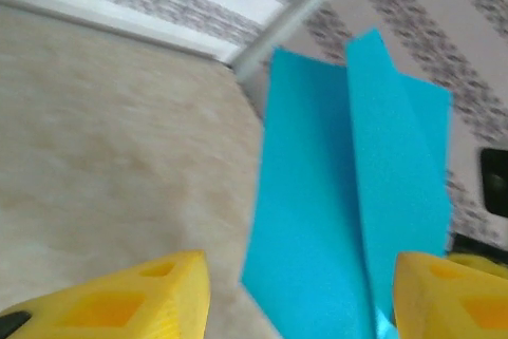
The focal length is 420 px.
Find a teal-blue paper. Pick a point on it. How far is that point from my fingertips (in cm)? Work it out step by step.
Where the fingertips would meet: pixel (301, 271), depth ≈ 9.4 cm
Teal-blue paper: pixel (308, 263), depth ≈ 17.2 cm
Forward = object depth − fingertip depth = 17.2 − 9.4 = 7.8 cm
Right of the fingertips ≈ 0.4 cm
Down from the fingertips ≈ 2.5 cm
Total distance = √(forward² + right² + down²) = √(7.8² + 0.4² + 2.5²) = 8.2 cm
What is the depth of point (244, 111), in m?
0.813
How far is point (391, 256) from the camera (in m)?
0.176
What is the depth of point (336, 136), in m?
0.180
